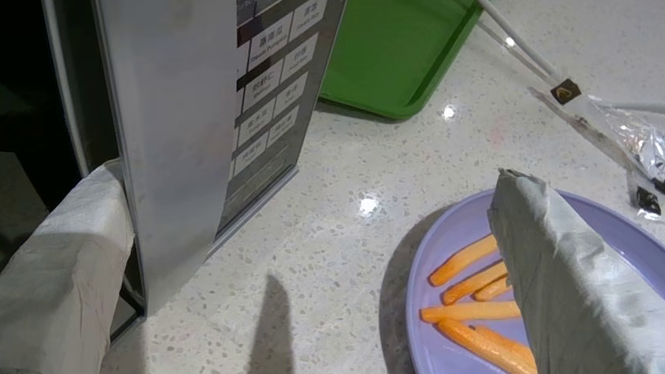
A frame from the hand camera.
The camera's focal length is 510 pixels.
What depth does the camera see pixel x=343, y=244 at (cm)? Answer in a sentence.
From where the picture was taken, pixel x=343, y=244 is about 27.9 cm away.
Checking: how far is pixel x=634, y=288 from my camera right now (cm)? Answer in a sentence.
Looking through the camera, pixel x=634, y=288 is about 9.1 cm away.
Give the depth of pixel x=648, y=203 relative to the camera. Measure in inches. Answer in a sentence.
Along the camera's viewing axis, pixel x=648, y=203 is 14.5 in out.
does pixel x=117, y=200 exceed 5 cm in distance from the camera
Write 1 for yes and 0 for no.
1
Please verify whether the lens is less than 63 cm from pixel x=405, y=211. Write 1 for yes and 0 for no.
1
